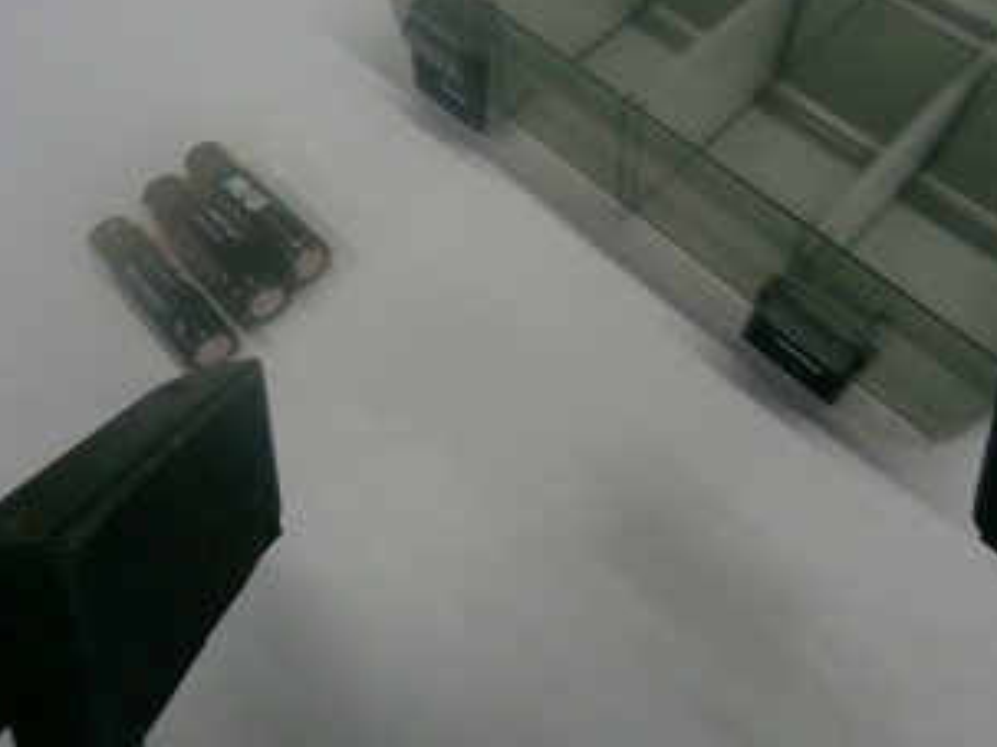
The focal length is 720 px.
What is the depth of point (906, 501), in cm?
15.8
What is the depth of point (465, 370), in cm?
17.6
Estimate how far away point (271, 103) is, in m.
0.214
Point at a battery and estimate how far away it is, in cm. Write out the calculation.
Location: (176, 310)
Opposite edges: (139, 313), (182, 273)
Size in pixels = sqrt((182 - 139)^2 + (313 - 273)^2) = 59 px
Actual size ≈ 1.4 cm
Distance = focal length * actual size / size in pixels = 720 * 1.4 / 59 = 17.1 cm
